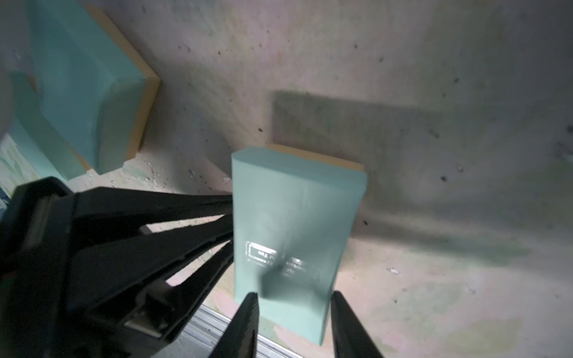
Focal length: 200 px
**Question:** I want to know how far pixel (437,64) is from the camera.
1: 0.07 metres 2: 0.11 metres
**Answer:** 1

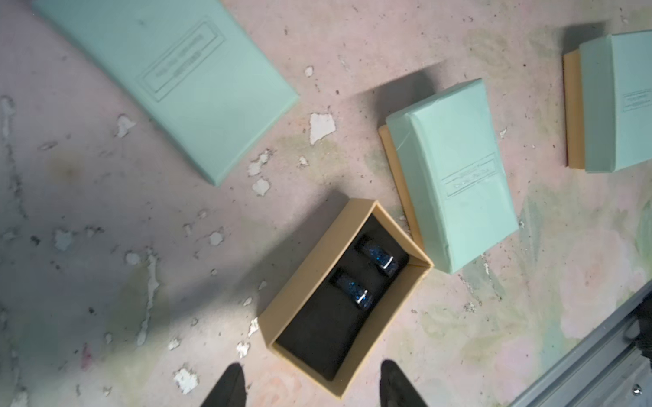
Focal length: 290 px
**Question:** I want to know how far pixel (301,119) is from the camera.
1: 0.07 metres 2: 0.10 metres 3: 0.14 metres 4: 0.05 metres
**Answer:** 3

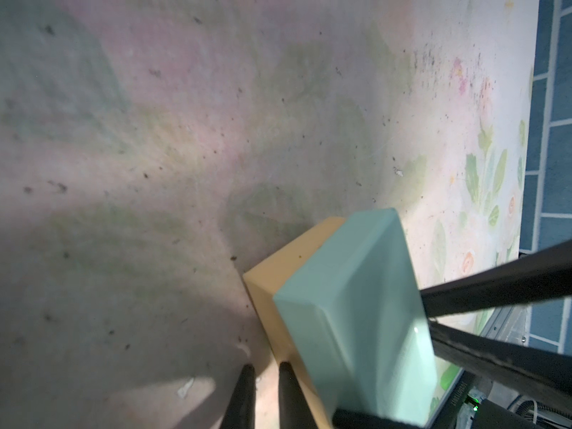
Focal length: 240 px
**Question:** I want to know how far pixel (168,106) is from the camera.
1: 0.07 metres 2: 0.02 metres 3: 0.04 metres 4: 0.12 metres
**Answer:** 1

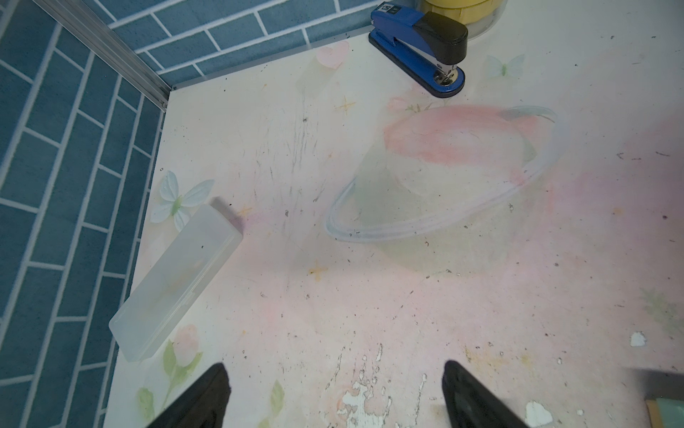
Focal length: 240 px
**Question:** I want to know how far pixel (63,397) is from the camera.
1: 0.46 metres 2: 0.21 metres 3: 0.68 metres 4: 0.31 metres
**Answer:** 4

